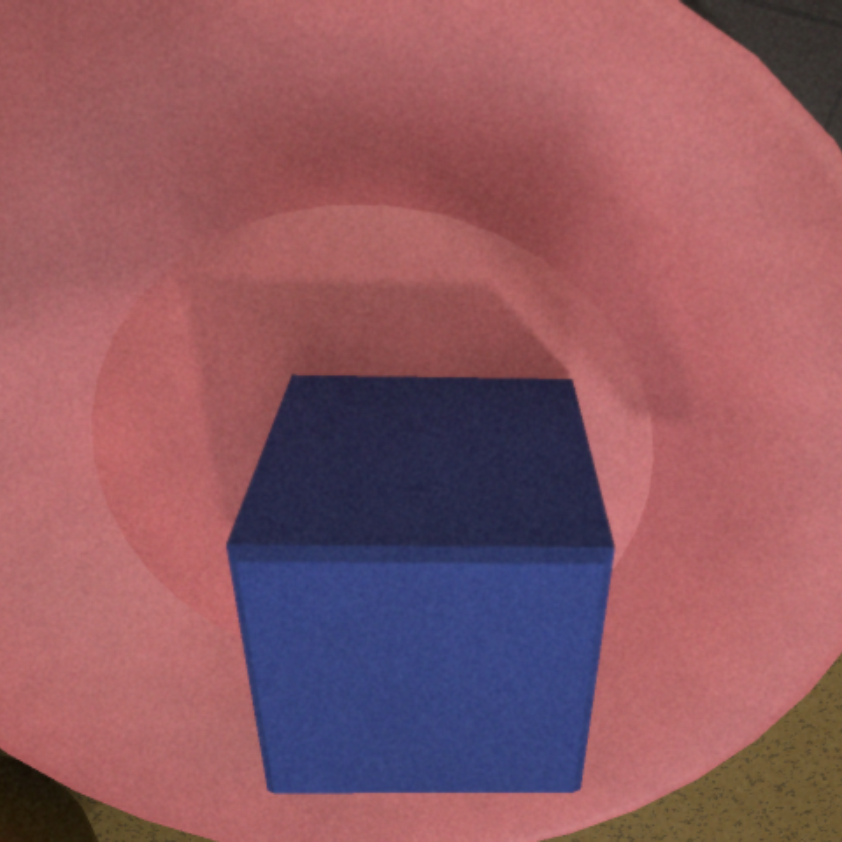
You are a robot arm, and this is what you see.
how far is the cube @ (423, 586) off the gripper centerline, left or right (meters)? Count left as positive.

-0.002

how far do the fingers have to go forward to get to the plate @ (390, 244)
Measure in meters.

0.058

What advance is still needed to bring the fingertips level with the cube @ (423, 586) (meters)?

0.013

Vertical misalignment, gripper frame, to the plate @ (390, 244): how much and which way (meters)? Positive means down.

-0.050

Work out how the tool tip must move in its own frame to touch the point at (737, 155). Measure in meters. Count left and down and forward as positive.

(-0.041, -0.066, 0.043)

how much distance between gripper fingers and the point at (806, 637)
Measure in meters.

0.081

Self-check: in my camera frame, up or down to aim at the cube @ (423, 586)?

up

